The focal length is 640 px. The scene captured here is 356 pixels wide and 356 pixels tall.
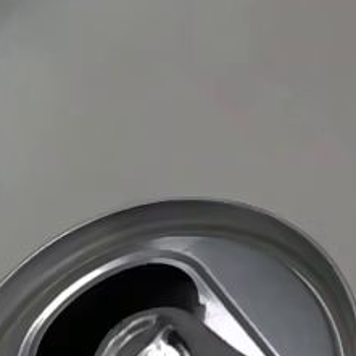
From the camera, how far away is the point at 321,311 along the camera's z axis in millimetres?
76

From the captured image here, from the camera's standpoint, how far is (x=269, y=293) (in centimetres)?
8.0

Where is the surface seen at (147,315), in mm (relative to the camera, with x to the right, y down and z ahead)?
(-4, 17, 81)

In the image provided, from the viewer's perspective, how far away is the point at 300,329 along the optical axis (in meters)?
0.07

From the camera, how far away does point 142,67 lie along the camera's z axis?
32.3 centimetres

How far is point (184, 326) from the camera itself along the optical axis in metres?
0.08

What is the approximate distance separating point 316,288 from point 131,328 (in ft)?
0.08

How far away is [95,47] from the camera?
34.6 cm

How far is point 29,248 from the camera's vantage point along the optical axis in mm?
239

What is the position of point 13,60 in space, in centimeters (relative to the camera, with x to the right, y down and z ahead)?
(-8.7, -6.3, 35.0)

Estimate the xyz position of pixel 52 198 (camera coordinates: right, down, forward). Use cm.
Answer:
(-4.9, 0.8, 25.9)

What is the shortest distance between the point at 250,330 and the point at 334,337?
10mm

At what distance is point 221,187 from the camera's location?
24.6cm

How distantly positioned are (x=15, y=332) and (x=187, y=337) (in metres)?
0.02

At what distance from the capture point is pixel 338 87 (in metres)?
0.28

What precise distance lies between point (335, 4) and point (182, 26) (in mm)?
83

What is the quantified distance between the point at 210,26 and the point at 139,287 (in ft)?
0.89
